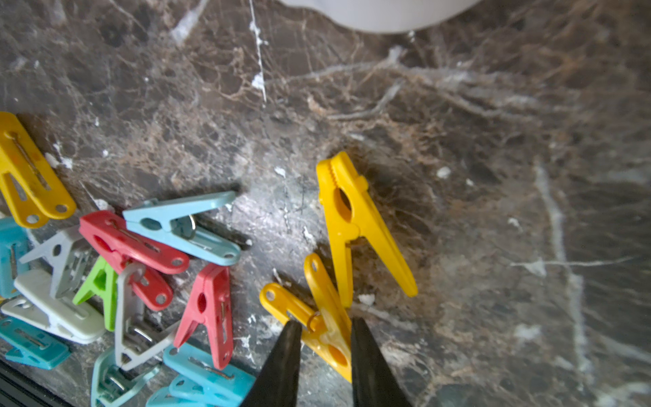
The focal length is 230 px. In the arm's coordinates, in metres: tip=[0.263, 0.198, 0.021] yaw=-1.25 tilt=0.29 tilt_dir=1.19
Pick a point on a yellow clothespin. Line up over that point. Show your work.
Yellow clothespin: at (327, 338)
Where the gripper would land: (326, 332)
Offset right in the image: about 0.000 m
Offset up in the image: about -0.002 m
Image right, in the arm's axes = (cos(yaw), sin(yaw)) = (cos(-1.25), sin(-1.25)) = (0.315, -0.949)
Image up, in the arm's axes = (-sin(yaw), cos(yaw)) = (0.949, 0.315)
Move = offset right * image right + offset up * image up = 0.000 * (0.315, -0.949) + (-0.002) * (0.949, 0.315) = (-0.002, -0.001) m
New position = tip + move = (0.263, 0.198) + (-0.002, -0.001) = (0.261, 0.197) m
Length of the move = sqrt((-0.002)^2 + (-0.001)^2) = 0.002 m
Lined up already (within 0.02 m)? 0.002 < 0.02, so yes
